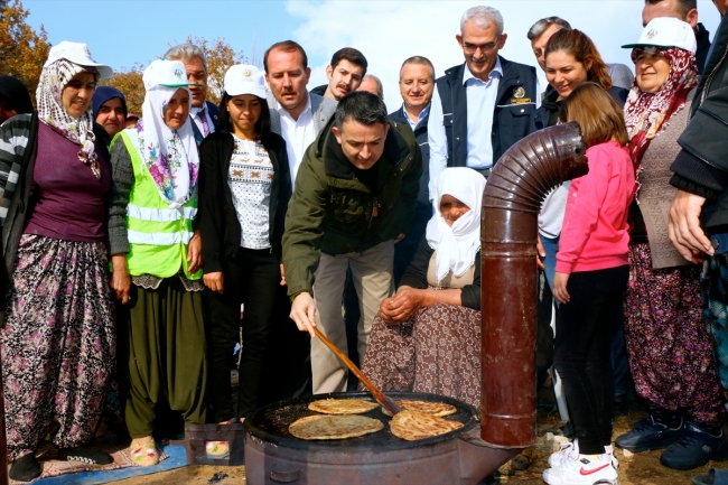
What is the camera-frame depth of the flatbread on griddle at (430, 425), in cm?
285.0
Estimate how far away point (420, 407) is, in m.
3.168
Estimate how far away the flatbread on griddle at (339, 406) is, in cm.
321.3
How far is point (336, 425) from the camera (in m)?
2.885
